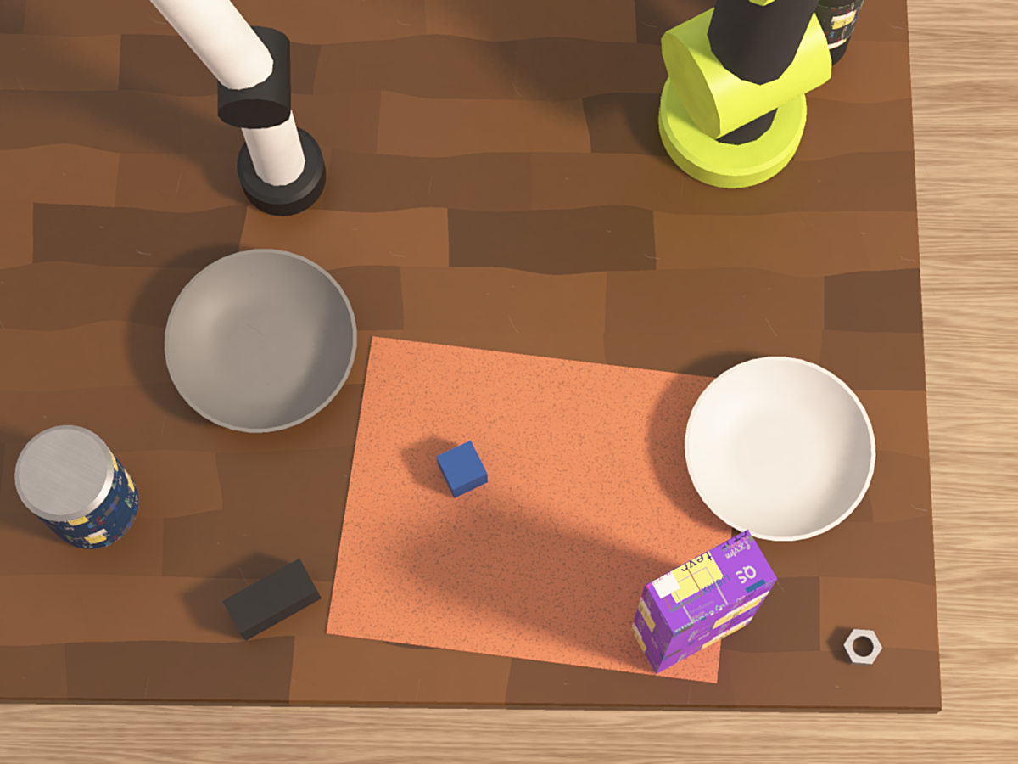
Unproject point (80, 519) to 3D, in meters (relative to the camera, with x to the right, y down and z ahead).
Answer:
(-0.320, 0.103, 1.485)

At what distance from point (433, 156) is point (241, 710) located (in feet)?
3.15

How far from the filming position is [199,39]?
1.37m

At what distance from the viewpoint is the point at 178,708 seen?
7.853 feet

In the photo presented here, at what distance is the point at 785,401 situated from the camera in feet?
5.26

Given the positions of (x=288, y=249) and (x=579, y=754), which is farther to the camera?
(x=579, y=754)

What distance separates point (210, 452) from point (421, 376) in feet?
0.59

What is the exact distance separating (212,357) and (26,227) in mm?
198

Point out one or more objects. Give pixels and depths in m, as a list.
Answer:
- nut (871,642): 1.544 m
- bowl (260,340): 1.625 m

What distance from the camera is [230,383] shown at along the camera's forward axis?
1.61 m

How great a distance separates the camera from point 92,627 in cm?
156.3

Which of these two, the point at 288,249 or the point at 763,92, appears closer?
the point at 763,92

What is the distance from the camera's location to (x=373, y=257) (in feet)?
5.41

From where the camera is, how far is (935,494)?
2.46 m

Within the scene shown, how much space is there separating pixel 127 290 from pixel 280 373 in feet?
0.49

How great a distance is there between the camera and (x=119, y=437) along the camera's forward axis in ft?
5.27

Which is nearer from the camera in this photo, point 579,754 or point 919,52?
point 579,754

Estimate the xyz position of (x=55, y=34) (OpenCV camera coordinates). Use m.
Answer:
(-0.389, -0.298, 1.709)
